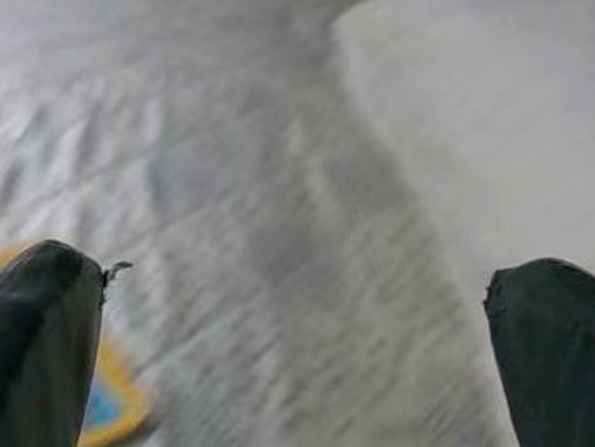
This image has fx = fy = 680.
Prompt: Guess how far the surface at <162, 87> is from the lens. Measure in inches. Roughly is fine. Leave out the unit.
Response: 29

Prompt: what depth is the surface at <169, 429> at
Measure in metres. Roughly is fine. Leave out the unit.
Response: 0.36

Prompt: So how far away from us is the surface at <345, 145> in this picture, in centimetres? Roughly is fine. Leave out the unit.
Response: 66

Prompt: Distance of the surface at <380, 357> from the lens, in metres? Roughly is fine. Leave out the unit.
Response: 0.42

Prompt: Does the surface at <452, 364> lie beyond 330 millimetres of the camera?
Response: Yep

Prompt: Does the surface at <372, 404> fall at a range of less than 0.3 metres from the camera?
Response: Nope

